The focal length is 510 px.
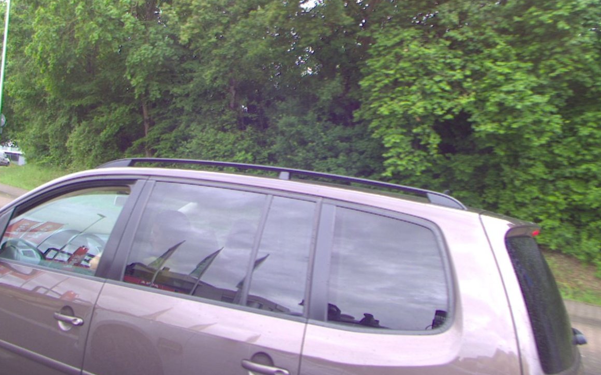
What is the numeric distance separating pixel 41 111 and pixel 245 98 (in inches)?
555

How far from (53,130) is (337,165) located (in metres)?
17.9

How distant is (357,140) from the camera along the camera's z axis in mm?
16142

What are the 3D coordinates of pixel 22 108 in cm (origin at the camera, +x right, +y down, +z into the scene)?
(-1924, -524, 3419)

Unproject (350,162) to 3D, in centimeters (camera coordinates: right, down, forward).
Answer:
(152, -73, 1601)

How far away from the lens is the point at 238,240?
2454 millimetres

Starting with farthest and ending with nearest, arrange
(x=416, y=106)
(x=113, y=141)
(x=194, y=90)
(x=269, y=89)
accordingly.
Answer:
(x=113, y=141), (x=269, y=89), (x=194, y=90), (x=416, y=106)

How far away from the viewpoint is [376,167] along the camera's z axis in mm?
15721

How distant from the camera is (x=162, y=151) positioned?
77.4ft

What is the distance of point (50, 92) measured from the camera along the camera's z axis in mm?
24552

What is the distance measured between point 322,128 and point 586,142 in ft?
23.0

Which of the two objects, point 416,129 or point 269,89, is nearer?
point 416,129

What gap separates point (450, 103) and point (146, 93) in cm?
1506

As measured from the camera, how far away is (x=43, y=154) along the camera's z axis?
29.7 metres

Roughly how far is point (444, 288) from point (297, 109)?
1409cm

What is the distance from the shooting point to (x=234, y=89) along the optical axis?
68.3 feet

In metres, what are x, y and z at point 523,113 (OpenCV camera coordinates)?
(5.00, -1.60, 11.93)

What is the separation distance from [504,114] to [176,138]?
14329mm

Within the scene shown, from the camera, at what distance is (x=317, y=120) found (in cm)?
1695

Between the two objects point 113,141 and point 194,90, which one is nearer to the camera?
point 194,90

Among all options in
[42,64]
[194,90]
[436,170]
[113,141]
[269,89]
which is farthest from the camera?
[113,141]

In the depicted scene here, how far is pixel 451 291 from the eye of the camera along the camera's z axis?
2952 millimetres

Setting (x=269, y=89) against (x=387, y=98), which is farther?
(x=269, y=89)
